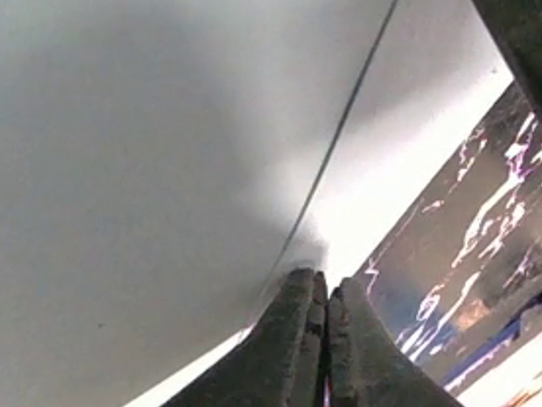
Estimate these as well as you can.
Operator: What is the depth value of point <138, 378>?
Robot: 13.1 cm
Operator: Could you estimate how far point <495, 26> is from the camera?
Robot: 9.9 cm
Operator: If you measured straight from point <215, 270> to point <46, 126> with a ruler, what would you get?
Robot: 4.8 cm
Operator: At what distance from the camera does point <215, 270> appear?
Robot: 12.0 cm
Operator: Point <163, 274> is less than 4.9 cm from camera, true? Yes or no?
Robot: no
